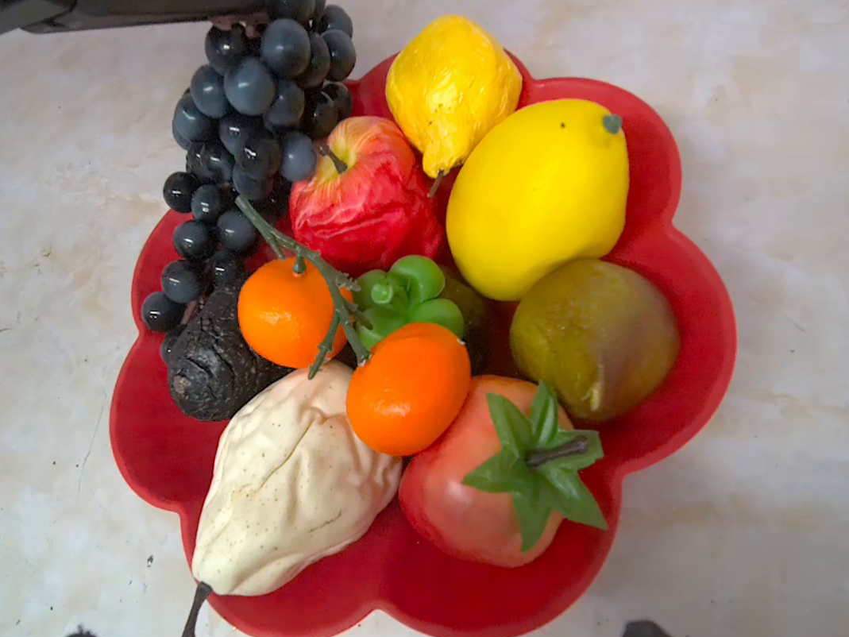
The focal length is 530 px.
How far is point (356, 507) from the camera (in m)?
0.193
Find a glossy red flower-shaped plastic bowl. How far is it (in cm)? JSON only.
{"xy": [457, 600], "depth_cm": 17.6}
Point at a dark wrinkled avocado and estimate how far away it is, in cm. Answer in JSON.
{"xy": [218, 372], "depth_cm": 21.5}
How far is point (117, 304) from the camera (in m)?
0.343
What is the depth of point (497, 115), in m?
0.231
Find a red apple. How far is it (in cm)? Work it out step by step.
Position in the image: (361, 210)
Edge pixels: (289, 211), (427, 180)
Span in pixels = sqrt((427 - 289)^2 + (211 - 180)^2) = 141 px
Real span ≈ 6.2 cm
Distance from the camera = focal length * real span / span in pixels = 530 * 6.2 / 141 = 23.3 cm
